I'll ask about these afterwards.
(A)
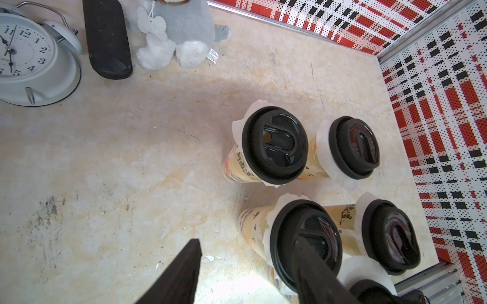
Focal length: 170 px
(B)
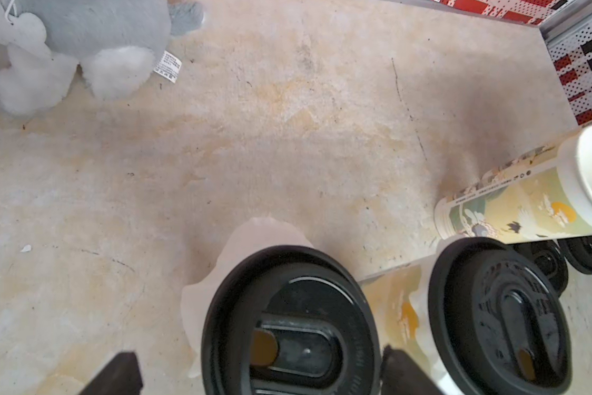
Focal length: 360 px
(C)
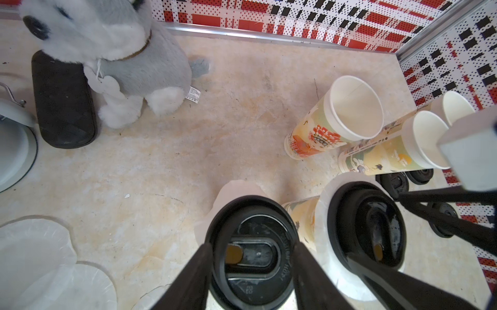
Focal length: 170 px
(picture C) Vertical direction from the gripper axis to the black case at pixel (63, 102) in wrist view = up
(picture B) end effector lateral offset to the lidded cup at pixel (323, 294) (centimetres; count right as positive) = +2.9
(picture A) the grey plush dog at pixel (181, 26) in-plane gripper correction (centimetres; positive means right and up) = -11.0, +13.3
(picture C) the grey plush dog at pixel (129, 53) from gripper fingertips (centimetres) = 24.4
